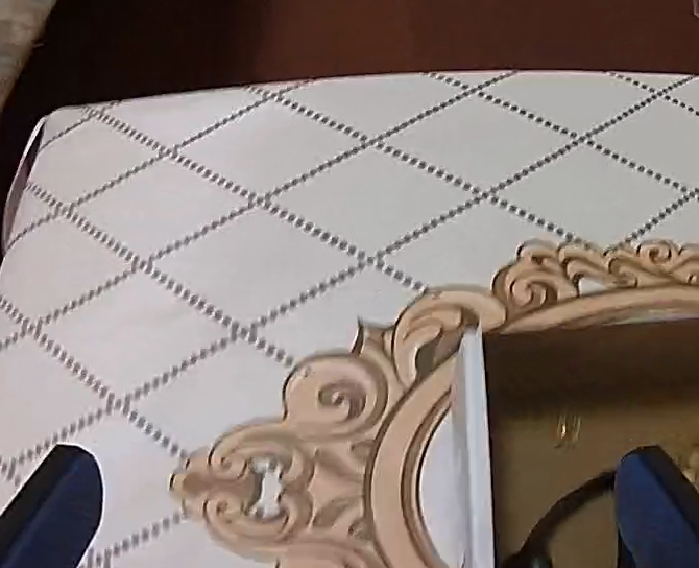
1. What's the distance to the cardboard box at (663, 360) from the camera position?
Depth: 20.4cm.
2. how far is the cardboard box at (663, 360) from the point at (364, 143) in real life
Around 17.5cm, point to point.
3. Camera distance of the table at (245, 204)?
Somewhere near 29.8cm.
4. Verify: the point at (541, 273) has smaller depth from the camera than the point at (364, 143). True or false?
True.
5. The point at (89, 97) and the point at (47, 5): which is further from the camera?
the point at (89, 97)
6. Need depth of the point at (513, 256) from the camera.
Close to 27.3cm.
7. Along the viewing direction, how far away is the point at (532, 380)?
Somewhere near 21.3cm.
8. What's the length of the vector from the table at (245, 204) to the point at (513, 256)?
Just about 12.6cm.
